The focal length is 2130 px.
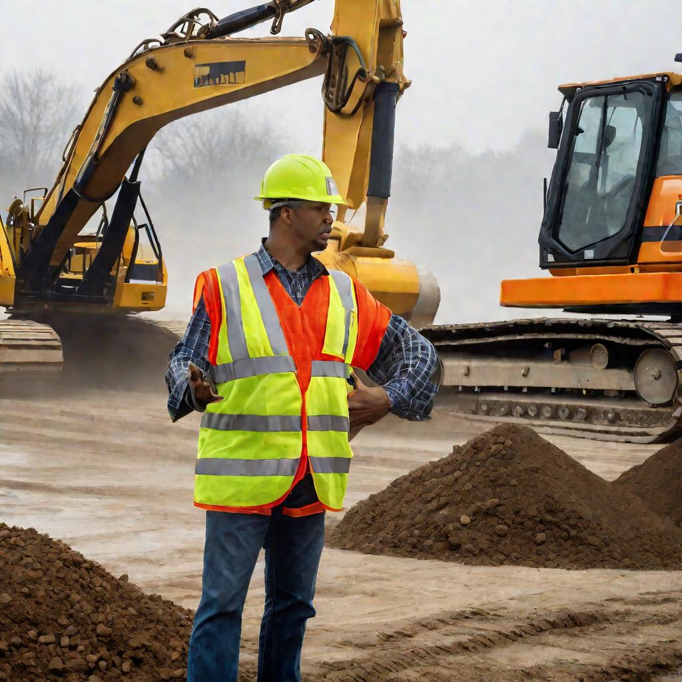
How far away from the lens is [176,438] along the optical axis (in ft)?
64.9

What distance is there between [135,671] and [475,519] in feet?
16.4

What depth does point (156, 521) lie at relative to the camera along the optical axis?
41.1 feet

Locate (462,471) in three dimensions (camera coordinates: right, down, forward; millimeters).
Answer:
(689, 738, 12058)

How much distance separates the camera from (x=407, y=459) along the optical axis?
59.3 ft

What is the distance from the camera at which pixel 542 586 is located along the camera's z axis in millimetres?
9960

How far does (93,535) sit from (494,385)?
11.2 metres

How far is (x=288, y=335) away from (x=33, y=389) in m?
19.3

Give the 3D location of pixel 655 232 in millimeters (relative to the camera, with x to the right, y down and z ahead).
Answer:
(2754, -955, 18656)

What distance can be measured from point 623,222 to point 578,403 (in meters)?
2.62

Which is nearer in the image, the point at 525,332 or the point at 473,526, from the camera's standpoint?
the point at 473,526

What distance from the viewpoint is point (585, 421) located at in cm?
2072

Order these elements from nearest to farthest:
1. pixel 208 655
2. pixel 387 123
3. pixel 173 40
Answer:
pixel 208 655 < pixel 387 123 < pixel 173 40

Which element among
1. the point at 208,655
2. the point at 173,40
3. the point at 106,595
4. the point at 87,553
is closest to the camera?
the point at 208,655

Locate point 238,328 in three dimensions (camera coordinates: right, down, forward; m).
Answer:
(-0.28, -0.03, 5.70)

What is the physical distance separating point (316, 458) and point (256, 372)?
0.94 feet

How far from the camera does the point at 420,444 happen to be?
2017 centimetres

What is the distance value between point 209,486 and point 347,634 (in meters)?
2.76

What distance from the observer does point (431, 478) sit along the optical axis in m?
12.3

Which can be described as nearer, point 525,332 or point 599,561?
point 599,561

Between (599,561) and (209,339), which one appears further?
(599,561)

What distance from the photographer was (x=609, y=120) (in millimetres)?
19420

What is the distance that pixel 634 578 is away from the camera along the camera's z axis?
34.0ft
